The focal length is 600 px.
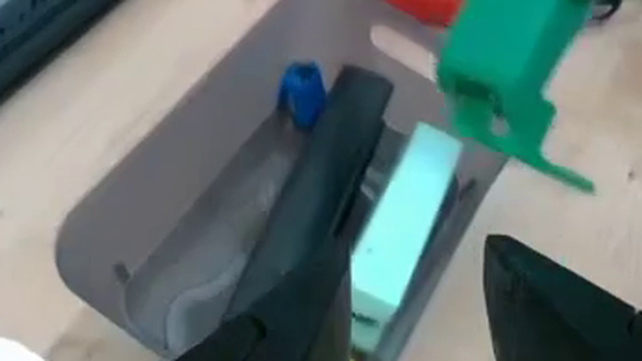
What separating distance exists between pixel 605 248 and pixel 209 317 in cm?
22.8

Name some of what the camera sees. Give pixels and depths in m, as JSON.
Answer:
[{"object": "pale-green stapler", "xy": [395, 223], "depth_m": 0.277}, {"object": "green stapler remover", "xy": [515, 15], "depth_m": 0.090}]

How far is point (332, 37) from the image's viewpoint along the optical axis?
0.332m

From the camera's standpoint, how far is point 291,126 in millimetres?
353

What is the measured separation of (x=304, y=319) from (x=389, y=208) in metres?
0.211

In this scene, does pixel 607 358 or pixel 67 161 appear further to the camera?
pixel 67 161

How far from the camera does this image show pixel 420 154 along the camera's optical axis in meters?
0.306

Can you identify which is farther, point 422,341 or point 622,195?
point 622,195

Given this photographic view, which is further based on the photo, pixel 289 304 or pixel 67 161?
pixel 67 161

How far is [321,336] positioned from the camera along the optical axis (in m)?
0.073

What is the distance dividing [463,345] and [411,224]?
7.9 cm

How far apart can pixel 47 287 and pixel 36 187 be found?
0.179 ft

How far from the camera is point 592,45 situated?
416 millimetres

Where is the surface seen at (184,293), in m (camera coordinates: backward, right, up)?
(-0.305, -0.067, -0.056)

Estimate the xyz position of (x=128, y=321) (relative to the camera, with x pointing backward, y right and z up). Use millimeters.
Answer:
(-296, -91, -67)

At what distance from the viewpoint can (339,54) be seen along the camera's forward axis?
13.30 inches

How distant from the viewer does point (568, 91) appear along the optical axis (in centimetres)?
39.4

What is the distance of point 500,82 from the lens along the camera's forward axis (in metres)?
0.089
